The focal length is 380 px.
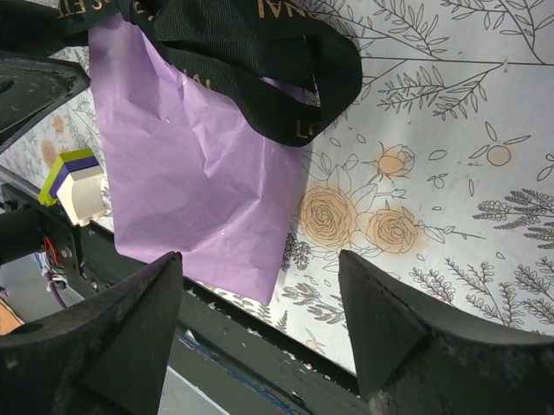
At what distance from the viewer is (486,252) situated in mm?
185

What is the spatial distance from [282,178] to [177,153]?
0.275 feet

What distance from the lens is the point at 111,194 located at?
0.249 meters

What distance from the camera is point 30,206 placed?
0.476 meters

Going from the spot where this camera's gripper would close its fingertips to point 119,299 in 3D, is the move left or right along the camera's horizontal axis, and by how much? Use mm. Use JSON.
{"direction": "left", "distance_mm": 33}

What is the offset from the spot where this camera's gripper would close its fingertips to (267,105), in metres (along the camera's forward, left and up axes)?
(0.032, -0.002, 0.069)

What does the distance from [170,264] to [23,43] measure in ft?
0.609

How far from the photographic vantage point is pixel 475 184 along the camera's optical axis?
0.179 metres

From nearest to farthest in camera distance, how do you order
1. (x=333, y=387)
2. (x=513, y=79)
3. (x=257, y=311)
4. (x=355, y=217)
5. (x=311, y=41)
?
(x=513, y=79)
(x=311, y=41)
(x=355, y=217)
(x=333, y=387)
(x=257, y=311)

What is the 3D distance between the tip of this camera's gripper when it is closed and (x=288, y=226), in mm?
82

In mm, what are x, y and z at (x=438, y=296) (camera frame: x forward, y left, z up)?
(207, -88, -49)

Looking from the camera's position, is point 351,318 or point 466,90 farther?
point 466,90

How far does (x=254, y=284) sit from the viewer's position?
23.9 cm

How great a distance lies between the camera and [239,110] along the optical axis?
19.8 centimetres

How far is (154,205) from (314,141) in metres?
0.112

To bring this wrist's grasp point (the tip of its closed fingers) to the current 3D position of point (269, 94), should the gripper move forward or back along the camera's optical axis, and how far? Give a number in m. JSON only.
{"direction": "forward", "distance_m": 0.031}

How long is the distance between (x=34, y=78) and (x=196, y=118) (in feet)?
0.280

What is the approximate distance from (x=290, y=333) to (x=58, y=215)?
0.340 m

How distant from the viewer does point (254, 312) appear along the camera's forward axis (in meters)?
0.300

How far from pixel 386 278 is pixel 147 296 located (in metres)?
0.068

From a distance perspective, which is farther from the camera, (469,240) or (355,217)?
(355,217)

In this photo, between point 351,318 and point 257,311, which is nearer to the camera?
point 351,318

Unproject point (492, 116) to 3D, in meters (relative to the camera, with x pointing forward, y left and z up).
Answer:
(0.167, -0.094, 0.040)

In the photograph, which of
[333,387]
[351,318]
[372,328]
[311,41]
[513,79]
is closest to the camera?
[372,328]

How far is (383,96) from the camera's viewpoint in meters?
0.191

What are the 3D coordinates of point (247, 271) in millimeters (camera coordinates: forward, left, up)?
(231, 19, -39)

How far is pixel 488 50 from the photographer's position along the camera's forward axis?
16.0cm
